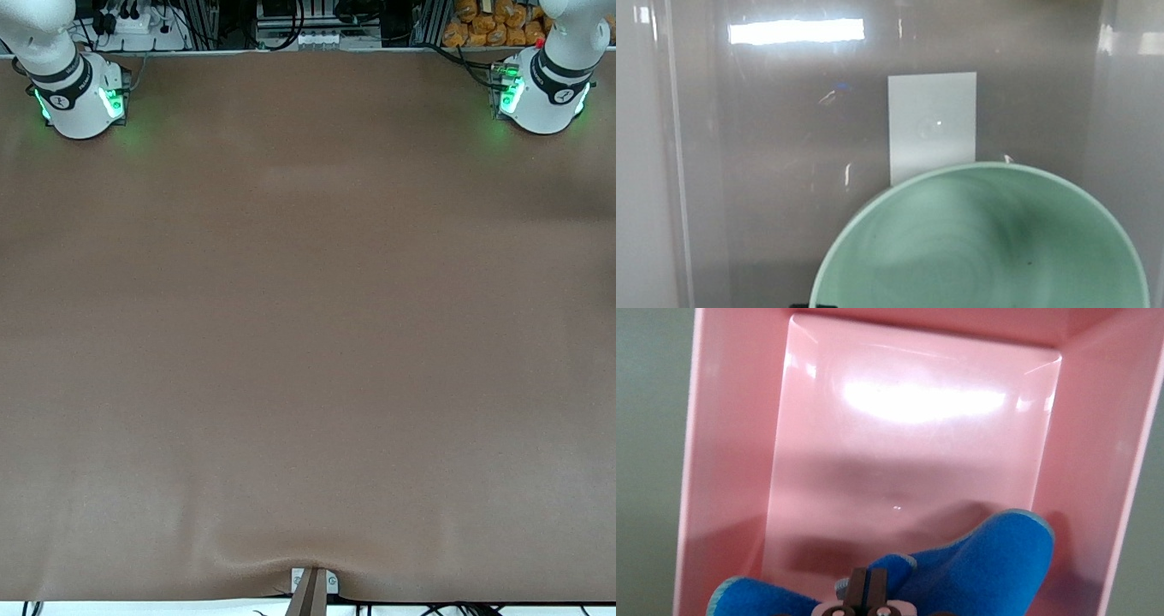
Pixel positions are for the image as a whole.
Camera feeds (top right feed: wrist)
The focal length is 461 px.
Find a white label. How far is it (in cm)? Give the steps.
Pixel: (932, 125)
Opposite edges: (889, 129), (976, 127)
Apparent span = sqrt((976 - 889)^2 + (129 - 127)^2) = 87 px
True span: about 3.5 cm
Distance from the camera = focal length * true span / apparent span = 461 * 3.5 / 87 = 18.5 cm
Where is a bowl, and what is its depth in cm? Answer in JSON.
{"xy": [1006, 301], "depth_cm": 20.0}
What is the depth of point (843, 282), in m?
0.189
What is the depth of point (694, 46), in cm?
18.1
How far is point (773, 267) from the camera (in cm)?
20.1
